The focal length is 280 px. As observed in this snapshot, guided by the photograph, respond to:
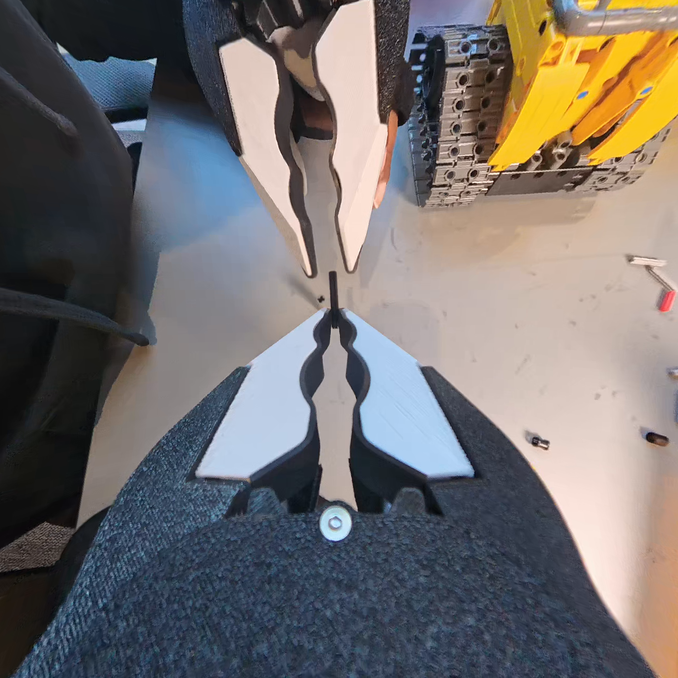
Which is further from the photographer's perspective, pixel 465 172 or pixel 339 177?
pixel 465 172

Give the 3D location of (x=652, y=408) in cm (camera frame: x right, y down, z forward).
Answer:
(22.2, 4.9, 20.2)

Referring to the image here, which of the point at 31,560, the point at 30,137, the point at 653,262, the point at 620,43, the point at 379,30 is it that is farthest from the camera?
the point at 31,560

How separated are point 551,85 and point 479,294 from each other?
0.393ft

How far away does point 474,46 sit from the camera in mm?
163

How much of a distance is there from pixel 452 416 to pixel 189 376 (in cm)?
19.2

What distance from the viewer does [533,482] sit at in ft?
0.205

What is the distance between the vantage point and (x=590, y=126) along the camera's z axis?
0.172 m

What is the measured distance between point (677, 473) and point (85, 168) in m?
0.449

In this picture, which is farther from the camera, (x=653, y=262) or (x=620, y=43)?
(x=653, y=262)

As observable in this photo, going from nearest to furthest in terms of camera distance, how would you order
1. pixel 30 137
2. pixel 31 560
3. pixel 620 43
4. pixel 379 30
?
1. pixel 379 30
2. pixel 620 43
3. pixel 30 137
4. pixel 31 560

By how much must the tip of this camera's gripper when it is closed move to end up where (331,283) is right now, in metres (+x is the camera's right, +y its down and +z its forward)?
(-0.004, -0.016, 0.006)

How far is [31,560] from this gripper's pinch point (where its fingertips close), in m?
0.360

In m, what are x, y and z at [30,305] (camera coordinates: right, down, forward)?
(-0.160, -0.017, 0.148)

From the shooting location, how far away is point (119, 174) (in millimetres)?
213

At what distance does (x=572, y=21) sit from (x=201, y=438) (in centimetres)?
21.5

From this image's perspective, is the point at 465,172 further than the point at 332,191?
No

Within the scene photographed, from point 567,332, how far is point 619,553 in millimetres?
148

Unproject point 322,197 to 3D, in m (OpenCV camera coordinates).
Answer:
(-0.013, -0.116, 0.234)

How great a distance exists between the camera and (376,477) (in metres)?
0.073

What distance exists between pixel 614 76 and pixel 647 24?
0.036m

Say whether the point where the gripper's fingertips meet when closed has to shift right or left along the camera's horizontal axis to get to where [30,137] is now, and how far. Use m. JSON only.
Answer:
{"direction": "left", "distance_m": 0.177}

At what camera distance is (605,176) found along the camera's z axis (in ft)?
0.657

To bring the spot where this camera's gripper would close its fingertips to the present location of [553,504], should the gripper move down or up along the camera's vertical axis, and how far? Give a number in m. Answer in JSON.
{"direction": "down", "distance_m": 0.048}

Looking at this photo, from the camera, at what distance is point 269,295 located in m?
0.220

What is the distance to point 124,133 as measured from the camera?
0.279 meters

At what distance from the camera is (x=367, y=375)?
0.094 meters
